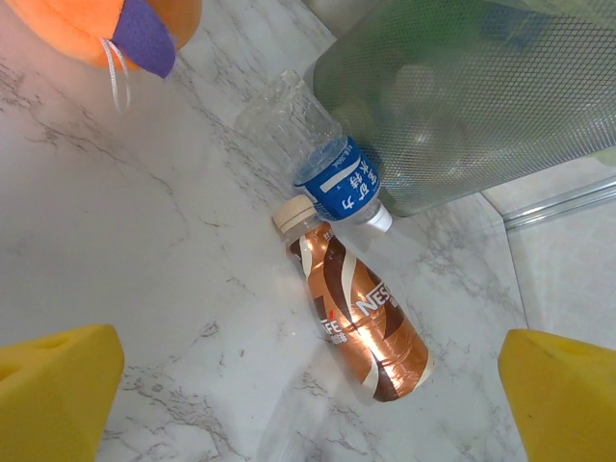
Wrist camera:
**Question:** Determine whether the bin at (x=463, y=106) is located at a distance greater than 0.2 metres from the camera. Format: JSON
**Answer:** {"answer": true}

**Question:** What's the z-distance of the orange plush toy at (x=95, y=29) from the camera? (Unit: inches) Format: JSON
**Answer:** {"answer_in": 7}

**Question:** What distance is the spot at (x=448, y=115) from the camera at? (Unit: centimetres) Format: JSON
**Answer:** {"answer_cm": 30}

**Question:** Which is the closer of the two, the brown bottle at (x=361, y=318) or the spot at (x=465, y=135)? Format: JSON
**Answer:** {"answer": "brown bottle at (x=361, y=318)"}

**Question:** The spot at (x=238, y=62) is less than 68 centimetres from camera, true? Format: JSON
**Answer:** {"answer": true}

